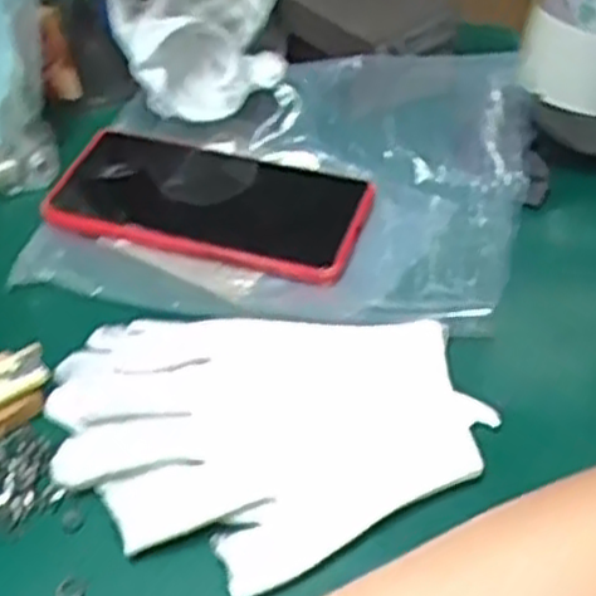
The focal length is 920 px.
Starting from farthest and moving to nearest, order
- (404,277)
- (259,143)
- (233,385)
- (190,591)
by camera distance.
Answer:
1. (259,143)
2. (404,277)
3. (233,385)
4. (190,591)

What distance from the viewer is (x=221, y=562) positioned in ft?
1.17

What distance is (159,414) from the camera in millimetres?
400

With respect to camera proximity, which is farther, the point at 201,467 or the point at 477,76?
the point at 477,76

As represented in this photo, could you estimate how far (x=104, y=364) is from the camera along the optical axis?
42.4 cm

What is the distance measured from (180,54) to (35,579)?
12.14 inches

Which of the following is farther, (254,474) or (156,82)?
(156,82)

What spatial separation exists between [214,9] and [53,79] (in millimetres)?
104

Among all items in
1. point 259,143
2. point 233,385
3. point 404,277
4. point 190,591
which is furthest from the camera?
point 259,143

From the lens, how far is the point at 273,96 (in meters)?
0.53

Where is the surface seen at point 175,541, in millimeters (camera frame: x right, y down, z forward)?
(-48, 95, 364)

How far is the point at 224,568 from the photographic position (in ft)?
1.16

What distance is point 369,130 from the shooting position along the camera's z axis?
1.727ft

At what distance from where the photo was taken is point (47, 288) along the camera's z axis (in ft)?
1.54

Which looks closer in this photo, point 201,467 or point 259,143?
point 201,467

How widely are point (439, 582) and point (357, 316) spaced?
156mm

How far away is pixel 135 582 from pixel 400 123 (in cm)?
28.6

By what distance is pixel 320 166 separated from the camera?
533 millimetres

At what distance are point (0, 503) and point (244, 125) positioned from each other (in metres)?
0.26

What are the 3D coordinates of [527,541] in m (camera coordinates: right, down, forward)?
(0.077, 0.082, 0.304)

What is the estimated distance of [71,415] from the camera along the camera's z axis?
41.2cm

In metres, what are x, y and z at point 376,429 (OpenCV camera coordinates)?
(0.033, 0.056, 0.388)

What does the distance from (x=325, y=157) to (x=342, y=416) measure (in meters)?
0.20
